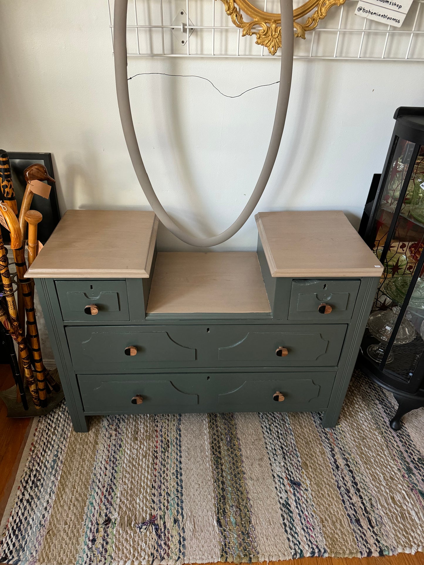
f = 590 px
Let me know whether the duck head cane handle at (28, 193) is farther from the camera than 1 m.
Yes.
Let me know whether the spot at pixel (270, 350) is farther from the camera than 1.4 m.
Yes.
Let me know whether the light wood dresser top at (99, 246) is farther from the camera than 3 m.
No.
